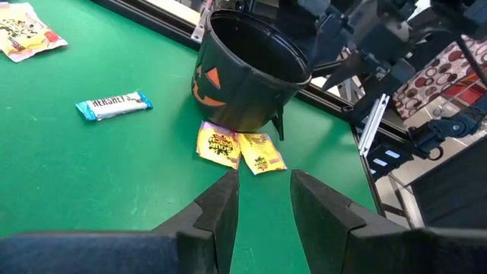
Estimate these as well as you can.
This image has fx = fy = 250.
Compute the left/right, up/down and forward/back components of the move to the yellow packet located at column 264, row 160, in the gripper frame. 2.0 cm right, 11.5 cm down, 27.0 cm forward
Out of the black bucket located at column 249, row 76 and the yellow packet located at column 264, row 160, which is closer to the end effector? the black bucket
